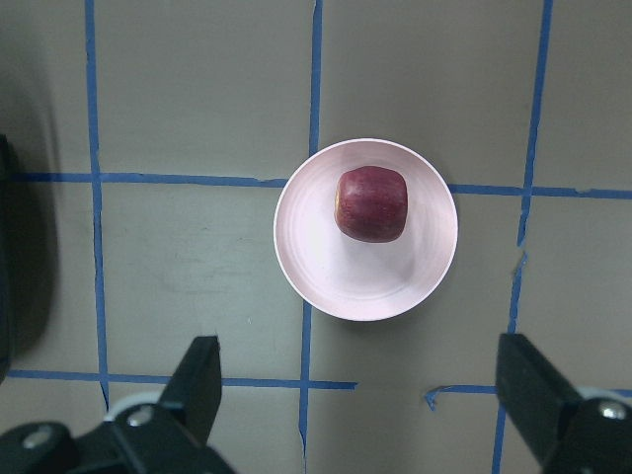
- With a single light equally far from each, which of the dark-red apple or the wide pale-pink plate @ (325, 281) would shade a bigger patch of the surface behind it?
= the wide pale-pink plate
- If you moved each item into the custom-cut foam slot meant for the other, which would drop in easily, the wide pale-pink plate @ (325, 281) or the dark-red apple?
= the dark-red apple
